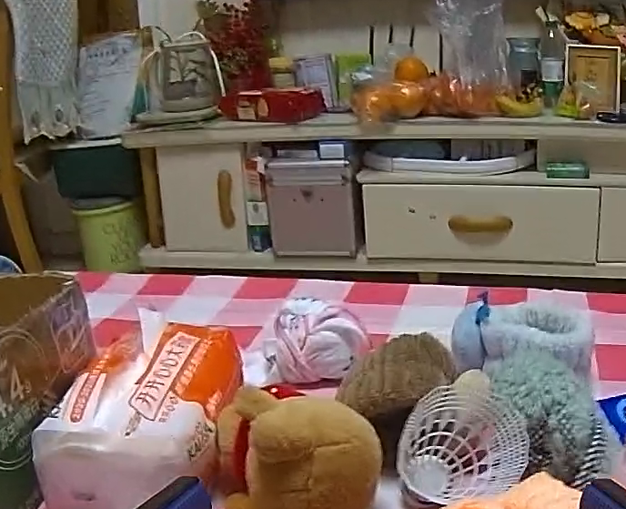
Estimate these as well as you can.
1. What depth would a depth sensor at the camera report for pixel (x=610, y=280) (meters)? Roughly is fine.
Maybe 1.4 m.
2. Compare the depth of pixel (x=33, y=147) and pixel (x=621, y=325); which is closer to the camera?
I'd say pixel (x=621, y=325).
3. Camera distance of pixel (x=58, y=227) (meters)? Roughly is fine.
It's 2.0 m away.
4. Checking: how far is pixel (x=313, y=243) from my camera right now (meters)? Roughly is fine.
Estimated at 1.5 m.
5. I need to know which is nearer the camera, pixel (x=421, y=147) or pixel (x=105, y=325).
Pixel (x=105, y=325) is the nearer one.
